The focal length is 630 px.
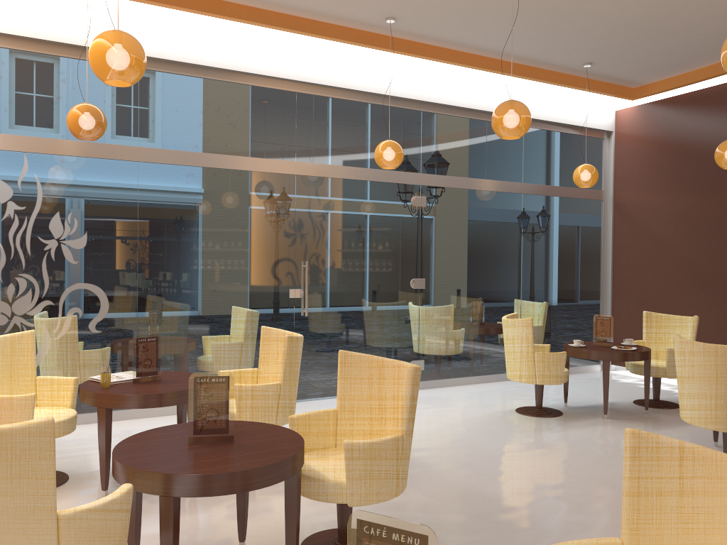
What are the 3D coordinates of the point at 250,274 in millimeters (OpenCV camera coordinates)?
(-1190, 26, 6656)

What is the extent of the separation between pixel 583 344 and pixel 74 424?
16.7 feet

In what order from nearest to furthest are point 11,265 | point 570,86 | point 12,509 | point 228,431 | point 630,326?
point 12,509 < point 228,431 < point 11,265 < point 570,86 < point 630,326

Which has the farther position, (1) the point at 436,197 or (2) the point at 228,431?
(1) the point at 436,197

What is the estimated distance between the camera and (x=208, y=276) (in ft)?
21.1

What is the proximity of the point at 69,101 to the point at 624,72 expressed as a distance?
21.3 ft

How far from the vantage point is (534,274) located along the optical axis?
8.58 metres

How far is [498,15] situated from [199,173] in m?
3.36

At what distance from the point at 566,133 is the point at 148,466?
7.74m

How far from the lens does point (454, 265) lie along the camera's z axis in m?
7.93

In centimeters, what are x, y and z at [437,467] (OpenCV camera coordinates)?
(56, 148, 477)

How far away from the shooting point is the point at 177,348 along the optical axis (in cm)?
630

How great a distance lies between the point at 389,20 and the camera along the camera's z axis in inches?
248

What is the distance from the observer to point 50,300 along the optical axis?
5.75 meters

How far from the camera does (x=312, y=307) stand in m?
7.00

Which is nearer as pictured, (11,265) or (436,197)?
(11,265)

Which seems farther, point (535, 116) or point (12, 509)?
point (535, 116)

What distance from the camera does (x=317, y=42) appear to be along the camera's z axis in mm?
6693

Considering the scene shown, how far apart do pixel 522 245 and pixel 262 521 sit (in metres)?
5.77

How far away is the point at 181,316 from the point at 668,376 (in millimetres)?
5131

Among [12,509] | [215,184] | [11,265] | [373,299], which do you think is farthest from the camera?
[373,299]

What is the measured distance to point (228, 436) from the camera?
2.99 metres

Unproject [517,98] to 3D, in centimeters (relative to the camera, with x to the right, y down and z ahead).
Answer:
(202, -228, 826)
